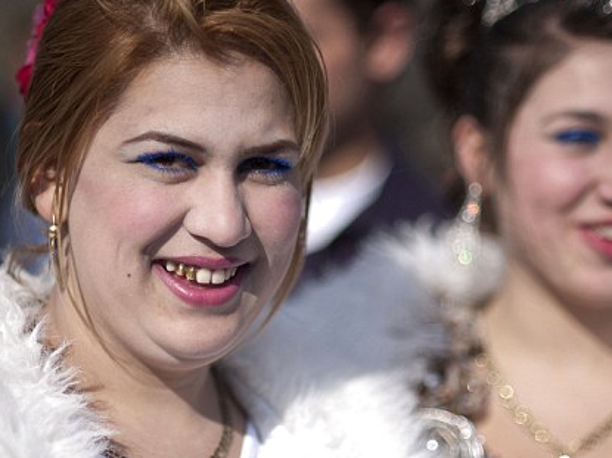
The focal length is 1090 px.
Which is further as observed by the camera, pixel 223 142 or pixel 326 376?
pixel 326 376

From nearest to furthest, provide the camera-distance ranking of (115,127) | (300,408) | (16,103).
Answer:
(115,127)
(300,408)
(16,103)

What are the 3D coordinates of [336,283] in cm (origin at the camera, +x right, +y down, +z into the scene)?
(8, 14, 290)

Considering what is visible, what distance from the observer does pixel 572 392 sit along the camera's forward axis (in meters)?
2.71

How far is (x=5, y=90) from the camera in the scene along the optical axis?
19.6 feet

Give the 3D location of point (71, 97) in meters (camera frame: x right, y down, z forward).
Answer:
(-0.39, -0.22, 1.81)

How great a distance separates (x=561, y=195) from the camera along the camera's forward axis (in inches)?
101

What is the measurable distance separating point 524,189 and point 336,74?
1.38 m

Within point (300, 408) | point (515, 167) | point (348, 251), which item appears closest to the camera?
point (300, 408)

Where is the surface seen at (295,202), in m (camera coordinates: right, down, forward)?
(-0.02, -0.05, 1.94)

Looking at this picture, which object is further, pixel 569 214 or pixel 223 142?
pixel 569 214

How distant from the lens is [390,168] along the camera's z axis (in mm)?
4015

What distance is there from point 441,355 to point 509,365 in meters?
0.18

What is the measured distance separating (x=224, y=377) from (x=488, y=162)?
37.7 inches

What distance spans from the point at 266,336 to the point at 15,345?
0.69 metres

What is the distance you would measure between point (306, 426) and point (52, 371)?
60 cm

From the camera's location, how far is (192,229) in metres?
1.80

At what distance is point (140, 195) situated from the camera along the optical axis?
5.82ft

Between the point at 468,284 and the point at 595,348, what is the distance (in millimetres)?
360

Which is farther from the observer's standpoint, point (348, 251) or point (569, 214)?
point (348, 251)

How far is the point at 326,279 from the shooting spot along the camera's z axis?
303 centimetres

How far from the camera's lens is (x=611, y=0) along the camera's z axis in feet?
8.50

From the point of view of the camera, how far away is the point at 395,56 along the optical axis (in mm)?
4193
